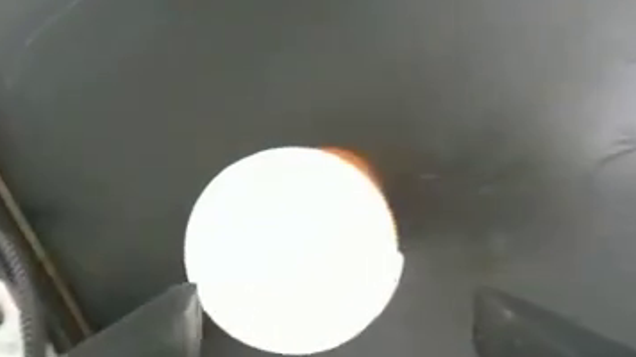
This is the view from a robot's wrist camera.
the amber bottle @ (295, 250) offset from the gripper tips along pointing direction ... 0.5 in.
